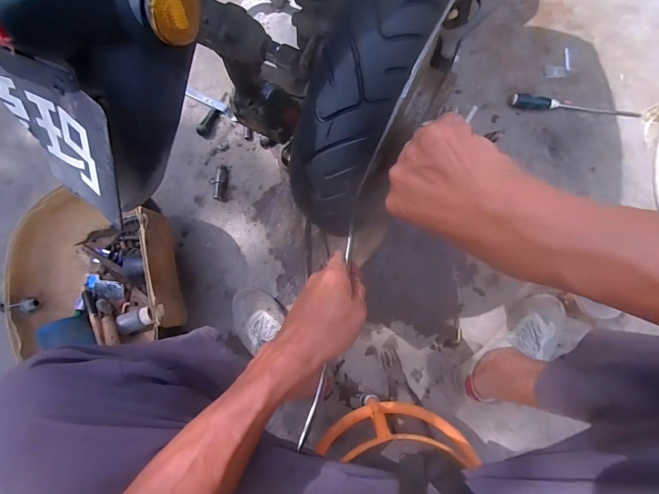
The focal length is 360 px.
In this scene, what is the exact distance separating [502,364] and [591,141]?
546 mm

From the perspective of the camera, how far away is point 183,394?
1.338 feet

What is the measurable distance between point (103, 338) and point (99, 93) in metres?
0.551

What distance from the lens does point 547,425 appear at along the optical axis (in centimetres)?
70.0

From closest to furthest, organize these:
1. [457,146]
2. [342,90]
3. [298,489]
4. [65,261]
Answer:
[457,146] < [342,90] < [298,489] < [65,261]

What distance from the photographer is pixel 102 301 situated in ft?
2.413

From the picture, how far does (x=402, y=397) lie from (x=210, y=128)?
0.720 m

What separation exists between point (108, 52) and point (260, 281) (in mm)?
566

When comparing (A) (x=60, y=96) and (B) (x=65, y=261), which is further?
(B) (x=65, y=261)

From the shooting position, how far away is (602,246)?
7.45 inches

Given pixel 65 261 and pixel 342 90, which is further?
pixel 65 261

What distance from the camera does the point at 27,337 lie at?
67.8 cm

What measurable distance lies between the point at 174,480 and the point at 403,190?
298 mm

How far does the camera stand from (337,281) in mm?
373

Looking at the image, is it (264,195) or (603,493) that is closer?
(603,493)

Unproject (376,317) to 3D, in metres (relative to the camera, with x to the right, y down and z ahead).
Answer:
(0.098, 0.149, 0.749)

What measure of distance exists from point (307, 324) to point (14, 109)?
11.96 inches

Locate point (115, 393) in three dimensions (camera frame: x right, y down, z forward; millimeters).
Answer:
(-211, 144, 352)

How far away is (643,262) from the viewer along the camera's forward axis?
0.180m

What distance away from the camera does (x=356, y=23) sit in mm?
280

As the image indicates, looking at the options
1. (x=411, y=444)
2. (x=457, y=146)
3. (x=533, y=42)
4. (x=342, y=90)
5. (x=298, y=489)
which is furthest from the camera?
(x=533, y=42)

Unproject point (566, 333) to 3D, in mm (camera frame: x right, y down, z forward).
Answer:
(478, 176, 722)

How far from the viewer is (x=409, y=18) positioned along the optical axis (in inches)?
11.11
